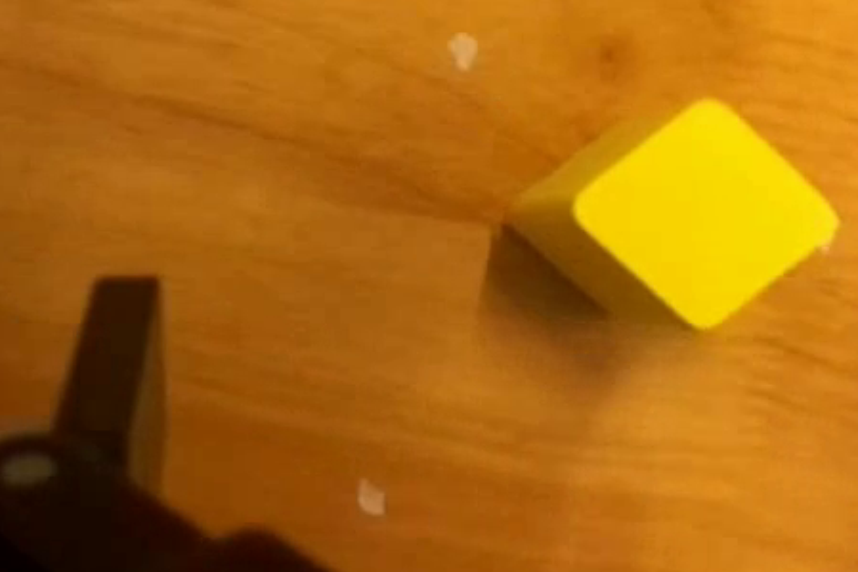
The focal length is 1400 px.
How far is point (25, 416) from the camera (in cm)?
22.8
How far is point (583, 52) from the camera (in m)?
0.242
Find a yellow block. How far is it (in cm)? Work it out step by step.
Position in the image: (671, 219)
Opposite edges: (583, 288), (771, 147)
Size in pixels = √((771 − 583)² + (288 − 147)²) = 235 px
Physical size ≈ 3.7 cm
Distance from the camera = focal length × physical size / size in pixels = 1400 × 3.7 / 235 = 22.0 cm
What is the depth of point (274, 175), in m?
0.234
